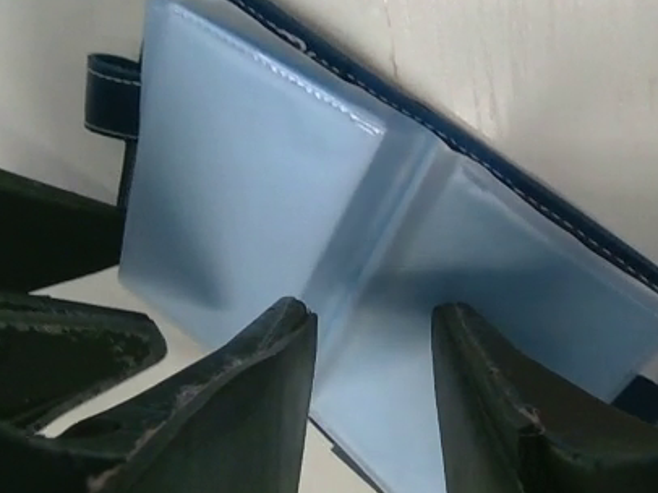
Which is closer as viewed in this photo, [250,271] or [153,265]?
[250,271]

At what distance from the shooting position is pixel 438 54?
0.134 m

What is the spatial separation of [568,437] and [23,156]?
0.213 m

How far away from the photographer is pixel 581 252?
13.0 cm

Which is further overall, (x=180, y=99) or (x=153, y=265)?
(x=153, y=265)

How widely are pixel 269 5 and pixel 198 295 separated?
8.3 cm

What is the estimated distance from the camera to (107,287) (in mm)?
226

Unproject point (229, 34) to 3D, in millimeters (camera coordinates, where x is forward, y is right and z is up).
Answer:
(145, -22, 48)

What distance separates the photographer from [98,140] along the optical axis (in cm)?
20.4

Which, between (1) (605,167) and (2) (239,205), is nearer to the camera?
(1) (605,167)

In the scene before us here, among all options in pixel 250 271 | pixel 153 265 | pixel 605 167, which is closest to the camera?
pixel 605 167

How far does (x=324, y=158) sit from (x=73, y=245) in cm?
9.4

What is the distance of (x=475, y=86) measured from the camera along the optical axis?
0.133 metres

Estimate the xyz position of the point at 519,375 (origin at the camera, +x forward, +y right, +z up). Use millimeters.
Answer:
(94, 29, -19)

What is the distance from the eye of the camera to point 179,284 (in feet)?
0.619

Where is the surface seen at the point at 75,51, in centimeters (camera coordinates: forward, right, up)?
(19.4, -7.4, 5.8)

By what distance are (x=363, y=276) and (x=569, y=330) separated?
0.050 meters

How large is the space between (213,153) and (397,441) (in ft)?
0.298

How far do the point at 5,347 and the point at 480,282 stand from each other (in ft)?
0.347

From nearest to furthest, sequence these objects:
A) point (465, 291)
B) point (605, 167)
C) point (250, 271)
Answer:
point (605, 167), point (465, 291), point (250, 271)

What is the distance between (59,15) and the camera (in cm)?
19.1

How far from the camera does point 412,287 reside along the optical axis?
0.501 feet

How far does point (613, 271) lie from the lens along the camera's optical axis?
0.129 meters
